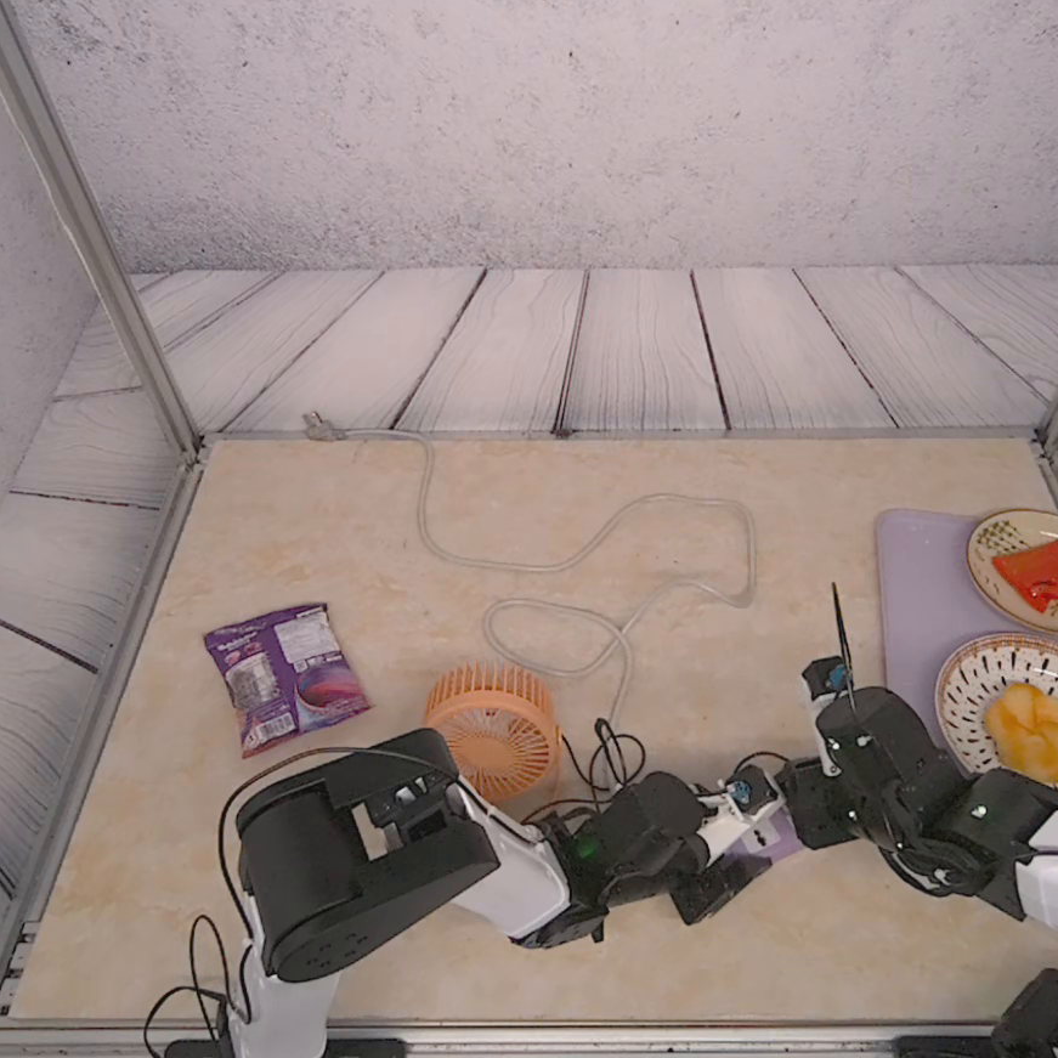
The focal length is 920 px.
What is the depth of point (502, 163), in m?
0.981
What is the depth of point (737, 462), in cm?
121.0
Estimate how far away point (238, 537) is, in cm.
113.5
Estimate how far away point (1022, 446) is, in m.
1.234
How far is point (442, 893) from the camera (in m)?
0.491
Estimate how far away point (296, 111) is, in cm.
93.9
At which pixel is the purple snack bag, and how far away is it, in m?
(289, 673), 0.972 m
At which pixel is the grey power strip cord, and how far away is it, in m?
(531, 627), 1.042 m
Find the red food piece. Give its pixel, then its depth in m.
(1048, 573), 1.056 m
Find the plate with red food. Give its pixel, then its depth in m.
(1046, 572), 1.058 m
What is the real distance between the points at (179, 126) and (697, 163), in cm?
54.1
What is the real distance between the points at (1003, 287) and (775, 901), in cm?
75.2
